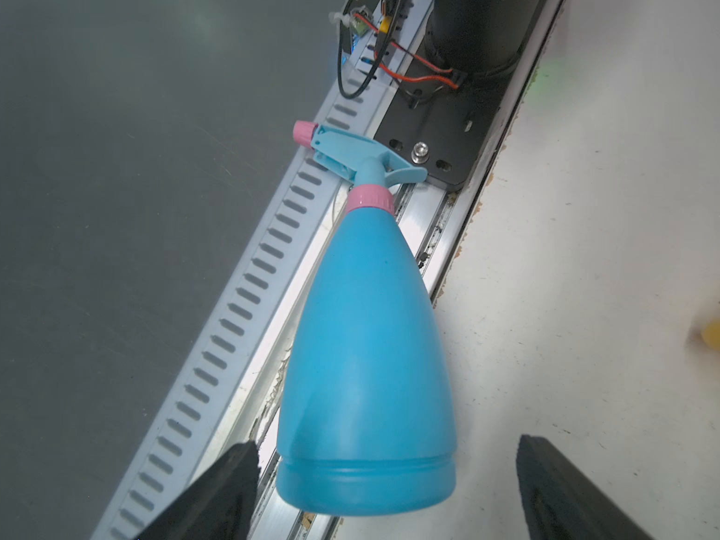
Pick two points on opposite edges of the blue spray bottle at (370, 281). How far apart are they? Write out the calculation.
True size ~ 17.5 cm
Edges: (364, 514), (374, 141)
Apparent size = sqrt((374 - 364)**2 + (514 - 141)**2) = 373 px
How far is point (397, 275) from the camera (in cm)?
14.2
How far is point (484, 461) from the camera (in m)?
0.18
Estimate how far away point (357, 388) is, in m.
0.12
